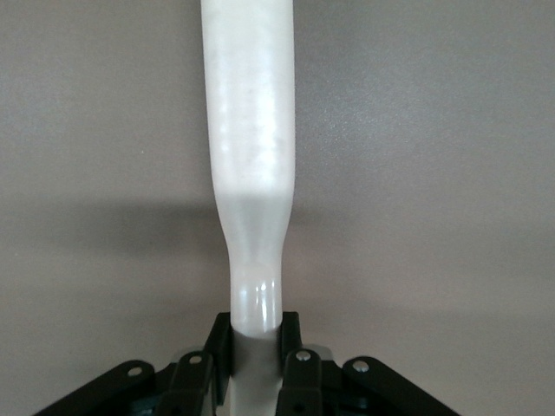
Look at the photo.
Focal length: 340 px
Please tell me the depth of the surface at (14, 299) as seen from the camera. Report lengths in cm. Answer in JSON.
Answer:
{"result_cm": 20.7}
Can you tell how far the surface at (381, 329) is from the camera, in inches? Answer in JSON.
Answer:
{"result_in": 8.0}
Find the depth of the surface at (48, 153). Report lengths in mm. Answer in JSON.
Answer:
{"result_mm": 193}
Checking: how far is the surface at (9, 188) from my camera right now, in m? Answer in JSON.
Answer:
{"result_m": 0.197}
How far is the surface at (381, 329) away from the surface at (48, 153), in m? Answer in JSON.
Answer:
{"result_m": 0.224}
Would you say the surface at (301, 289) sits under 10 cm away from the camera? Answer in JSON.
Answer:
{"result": false}
